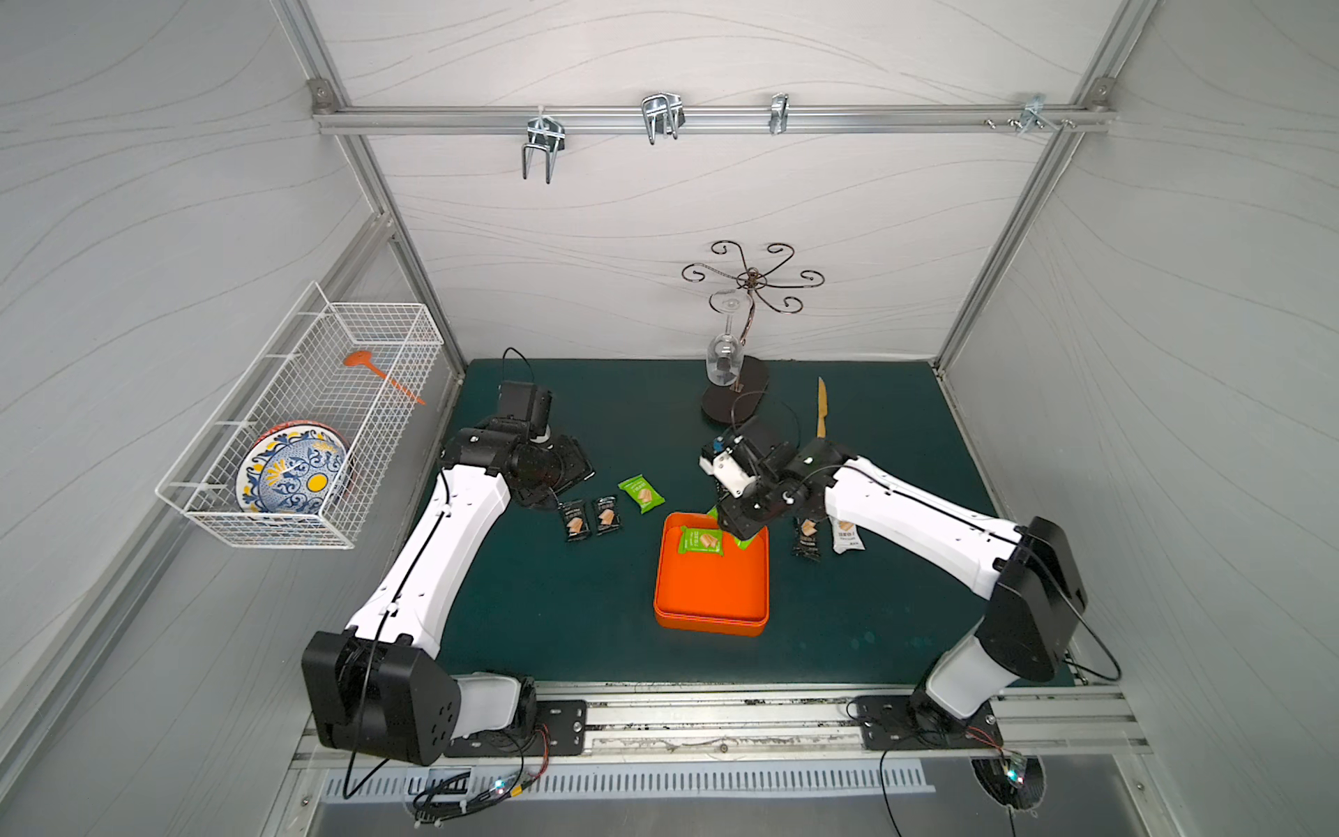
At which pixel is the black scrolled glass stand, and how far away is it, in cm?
(734, 404), 116.2 cm
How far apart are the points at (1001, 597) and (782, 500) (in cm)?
23.7
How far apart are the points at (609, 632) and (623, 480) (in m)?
0.281
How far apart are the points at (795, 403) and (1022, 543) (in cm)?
71.1
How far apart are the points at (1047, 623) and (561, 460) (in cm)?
57.5
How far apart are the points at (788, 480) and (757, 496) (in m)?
0.111
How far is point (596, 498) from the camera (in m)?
0.986
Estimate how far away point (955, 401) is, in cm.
123.3
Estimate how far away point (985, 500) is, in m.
1.013
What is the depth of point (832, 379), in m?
1.210
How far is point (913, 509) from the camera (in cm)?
51.1
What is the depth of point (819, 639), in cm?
83.3
